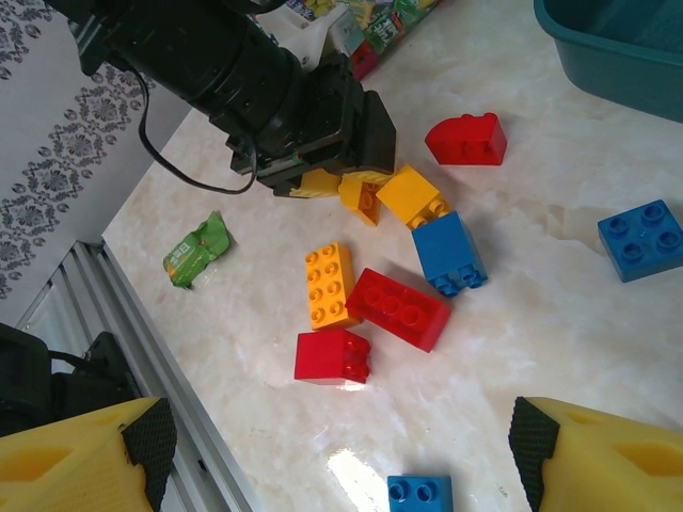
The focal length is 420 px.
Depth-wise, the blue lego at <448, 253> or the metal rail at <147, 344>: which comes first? the blue lego
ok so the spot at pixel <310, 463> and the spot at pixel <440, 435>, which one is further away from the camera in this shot the spot at pixel <310, 463>
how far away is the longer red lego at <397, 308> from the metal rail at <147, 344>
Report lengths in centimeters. roughly 30 cm
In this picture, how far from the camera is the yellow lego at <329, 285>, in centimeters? roughly 31 cm
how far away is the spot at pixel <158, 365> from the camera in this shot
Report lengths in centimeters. roughly 42 cm
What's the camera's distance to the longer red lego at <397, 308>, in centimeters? roughly 27 cm
